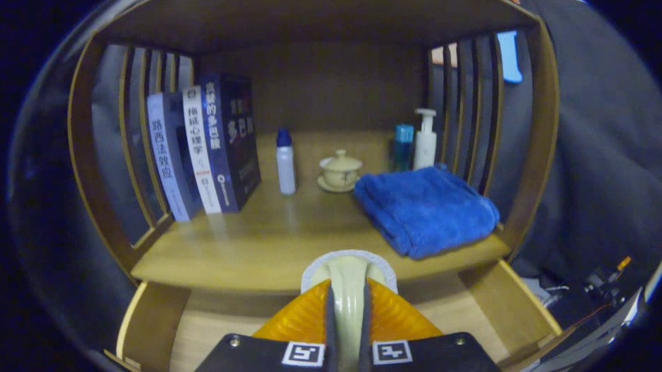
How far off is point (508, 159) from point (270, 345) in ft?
2.863

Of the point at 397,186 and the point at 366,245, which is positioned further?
the point at 397,186

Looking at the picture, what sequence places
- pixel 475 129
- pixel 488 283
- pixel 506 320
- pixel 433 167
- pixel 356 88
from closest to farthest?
pixel 506 320
pixel 488 283
pixel 475 129
pixel 433 167
pixel 356 88

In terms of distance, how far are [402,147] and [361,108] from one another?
140mm

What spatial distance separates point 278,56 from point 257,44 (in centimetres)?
6.4

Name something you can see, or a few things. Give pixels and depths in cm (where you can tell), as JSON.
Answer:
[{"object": "folded blue towel", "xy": [427, 212], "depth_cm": 26.4}, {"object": "drawer", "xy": [152, 327]}, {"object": "white pump bottle", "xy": [425, 141], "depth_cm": 43.4}, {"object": "bench", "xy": [261, 242], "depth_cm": 30.3}, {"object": "saucer", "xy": [333, 189], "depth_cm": 43.5}, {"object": "blue cap", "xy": [283, 137], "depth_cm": 41.4}]

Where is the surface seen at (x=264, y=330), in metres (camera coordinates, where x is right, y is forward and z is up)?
(-0.030, 0.077, -0.070)

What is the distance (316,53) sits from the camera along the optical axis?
0.425 meters

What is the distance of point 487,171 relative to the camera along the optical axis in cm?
29.9

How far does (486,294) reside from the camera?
0.262 metres

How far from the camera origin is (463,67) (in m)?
0.314

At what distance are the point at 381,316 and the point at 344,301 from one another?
0.035 metres

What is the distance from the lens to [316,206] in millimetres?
403

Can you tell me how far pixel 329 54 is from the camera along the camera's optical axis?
1.402 feet

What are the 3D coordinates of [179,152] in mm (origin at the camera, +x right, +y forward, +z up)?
(-260, 330, 68)

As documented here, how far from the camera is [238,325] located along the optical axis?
0.277 metres

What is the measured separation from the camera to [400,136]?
1.434ft

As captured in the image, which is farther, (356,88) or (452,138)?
(356,88)
